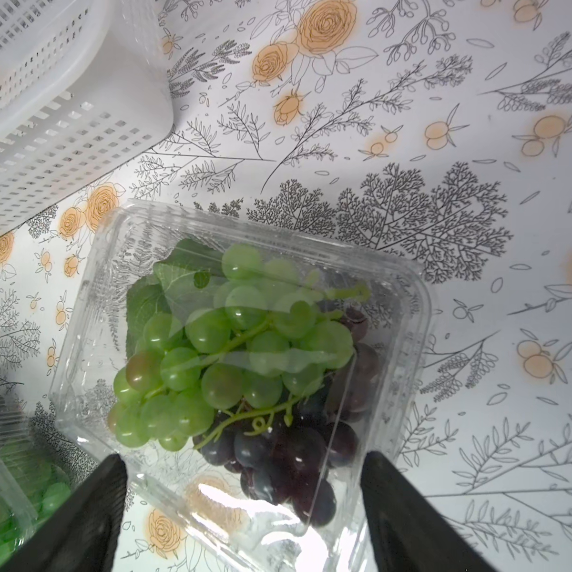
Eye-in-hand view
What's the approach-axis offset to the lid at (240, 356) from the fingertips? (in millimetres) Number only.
48
